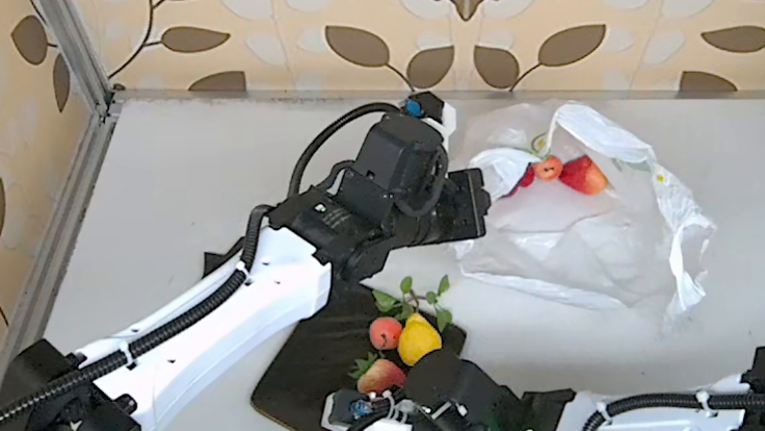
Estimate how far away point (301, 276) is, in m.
0.551
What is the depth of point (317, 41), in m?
1.195
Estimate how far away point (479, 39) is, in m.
1.188
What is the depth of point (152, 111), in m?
1.226
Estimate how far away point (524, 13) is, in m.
1.143
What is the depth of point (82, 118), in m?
1.267
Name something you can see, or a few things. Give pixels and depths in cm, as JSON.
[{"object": "green leafy fake sprig", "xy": [404, 304], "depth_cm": 96.7}]
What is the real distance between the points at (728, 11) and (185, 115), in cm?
84.9
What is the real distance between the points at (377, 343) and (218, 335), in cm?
44.3
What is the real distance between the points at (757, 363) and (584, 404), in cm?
15.9
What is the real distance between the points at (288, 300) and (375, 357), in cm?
37.8
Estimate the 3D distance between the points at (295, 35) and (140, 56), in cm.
25.8
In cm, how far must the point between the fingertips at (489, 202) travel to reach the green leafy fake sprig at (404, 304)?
22.1
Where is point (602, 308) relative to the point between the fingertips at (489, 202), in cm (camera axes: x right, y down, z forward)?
13.5, 12.3, 5.6
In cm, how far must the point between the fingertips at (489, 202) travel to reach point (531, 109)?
21.7
